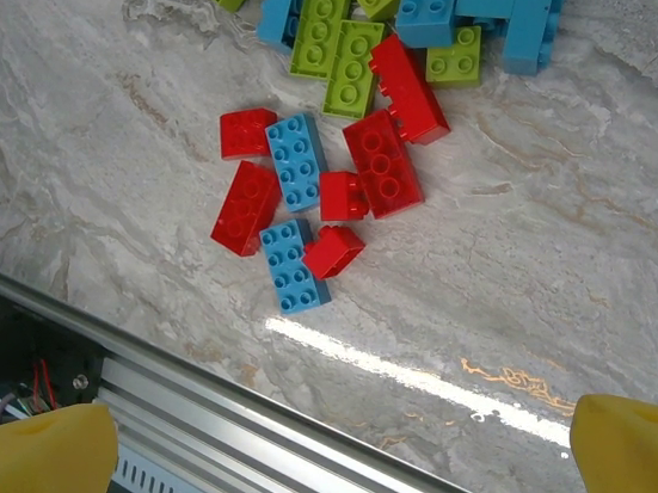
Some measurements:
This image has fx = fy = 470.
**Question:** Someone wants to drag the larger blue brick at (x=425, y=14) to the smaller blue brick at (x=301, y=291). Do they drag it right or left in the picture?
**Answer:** left

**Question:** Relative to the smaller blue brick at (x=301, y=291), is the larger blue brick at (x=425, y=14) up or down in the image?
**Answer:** up

